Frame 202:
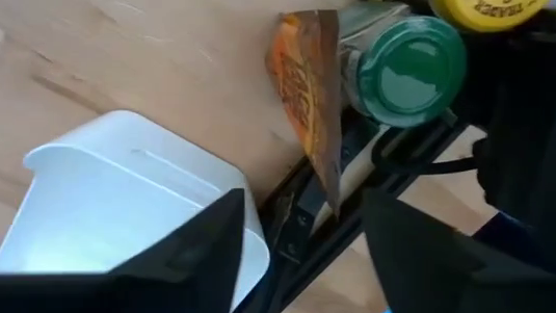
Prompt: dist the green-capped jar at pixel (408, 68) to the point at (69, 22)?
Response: about 0.203 metres

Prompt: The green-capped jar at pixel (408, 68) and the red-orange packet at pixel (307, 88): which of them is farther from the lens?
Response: the red-orange packet

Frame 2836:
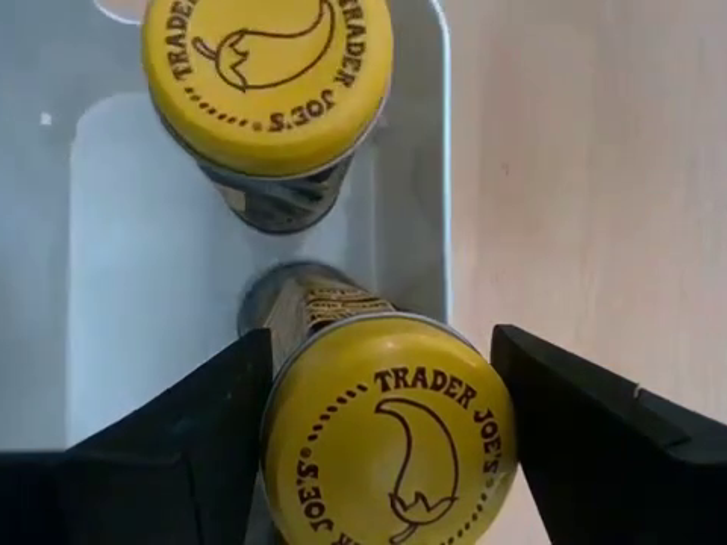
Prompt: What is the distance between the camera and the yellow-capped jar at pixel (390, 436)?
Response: about 0.077 metres

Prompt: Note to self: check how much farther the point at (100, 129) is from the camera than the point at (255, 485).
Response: about 0.095 metres

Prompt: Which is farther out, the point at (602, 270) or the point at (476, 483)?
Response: the point at (602, 270)

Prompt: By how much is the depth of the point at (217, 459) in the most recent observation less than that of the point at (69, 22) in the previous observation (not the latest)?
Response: 0.138 metres

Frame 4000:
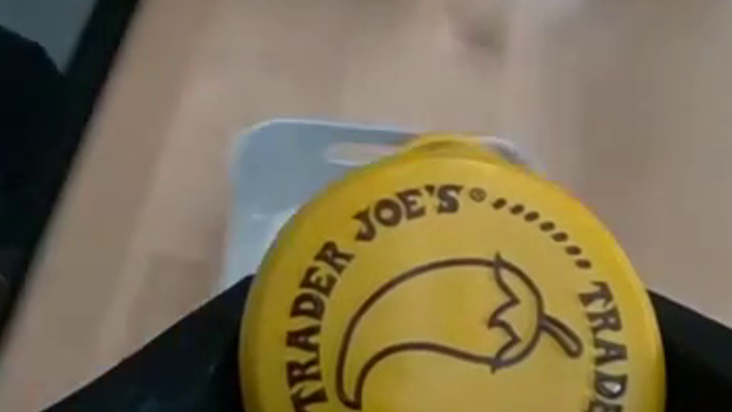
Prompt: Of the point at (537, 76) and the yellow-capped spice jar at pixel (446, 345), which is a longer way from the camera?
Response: the point at (537, 76)

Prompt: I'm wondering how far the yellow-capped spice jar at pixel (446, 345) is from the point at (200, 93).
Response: about 0.361 metres

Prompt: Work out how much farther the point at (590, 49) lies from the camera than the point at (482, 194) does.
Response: about 0.339 metres

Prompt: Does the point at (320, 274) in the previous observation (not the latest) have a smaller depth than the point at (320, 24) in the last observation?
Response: yes

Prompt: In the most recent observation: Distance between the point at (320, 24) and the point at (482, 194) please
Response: about 0.369 metres

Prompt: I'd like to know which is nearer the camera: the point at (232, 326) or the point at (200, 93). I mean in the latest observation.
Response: the point at (232, 326)

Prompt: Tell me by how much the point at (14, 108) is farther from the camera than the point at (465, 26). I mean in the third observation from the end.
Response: about 0.096 metres

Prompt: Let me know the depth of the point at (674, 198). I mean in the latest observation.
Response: about 0.378 metres

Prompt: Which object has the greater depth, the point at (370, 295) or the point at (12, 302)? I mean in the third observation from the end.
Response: the point at (370, 295)

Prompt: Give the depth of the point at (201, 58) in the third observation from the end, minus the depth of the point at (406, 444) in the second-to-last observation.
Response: 0.145 metres

